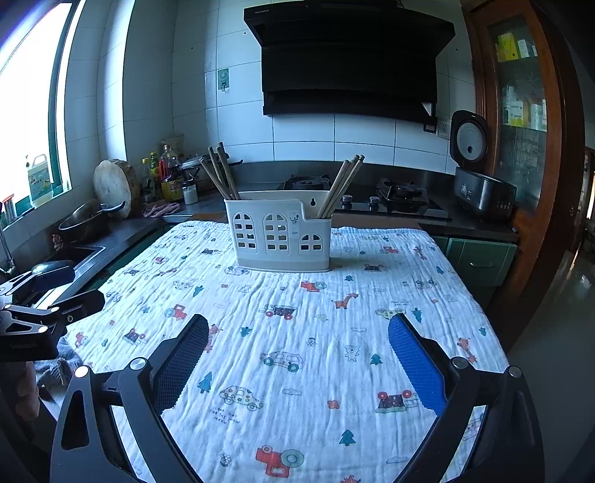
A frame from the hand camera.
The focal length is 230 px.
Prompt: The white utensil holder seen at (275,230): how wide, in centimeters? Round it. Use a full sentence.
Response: Side to side, the width of the white utensil holder seen at (275,230) is about 19 centimeters.

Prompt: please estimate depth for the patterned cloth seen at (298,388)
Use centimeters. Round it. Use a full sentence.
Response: Relative to the camera, the patterned cloth seen at (298,388) sits at a depth of 23 centimeters.

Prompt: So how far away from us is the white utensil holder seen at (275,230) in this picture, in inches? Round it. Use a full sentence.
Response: From the lens, the white utensil holder seen at (275,230) is about 16 inches away.

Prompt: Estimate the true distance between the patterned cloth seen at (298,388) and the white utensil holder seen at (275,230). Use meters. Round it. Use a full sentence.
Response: The 3D distance between the patterned cloth seen at (298,388) and the white utensil holder seen at (275,230) comes to 0.27 meters.

